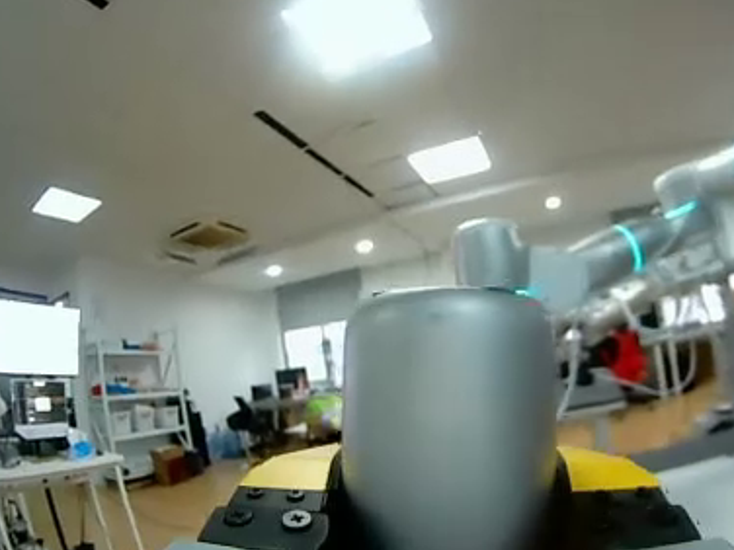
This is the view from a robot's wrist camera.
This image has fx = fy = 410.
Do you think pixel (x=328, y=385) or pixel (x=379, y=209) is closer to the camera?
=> Going with pixel (x=379, y=209).
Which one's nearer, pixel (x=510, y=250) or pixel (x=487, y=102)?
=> Pixel (x=510, y=250), by the look of it.
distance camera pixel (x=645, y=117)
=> 2.67 meters or so.
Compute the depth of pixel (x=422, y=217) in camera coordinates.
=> Pixel (x=422, y=217) sits about 4.41 meters away.
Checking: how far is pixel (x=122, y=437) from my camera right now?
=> 3.54 meters, roughly.
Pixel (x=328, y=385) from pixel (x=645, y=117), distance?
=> Around 4.87 meters, point to point.
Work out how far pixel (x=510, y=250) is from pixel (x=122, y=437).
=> Estimated: 4.46 meters.
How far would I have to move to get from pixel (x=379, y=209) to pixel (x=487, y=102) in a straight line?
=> Straight line: 1.88 meters.
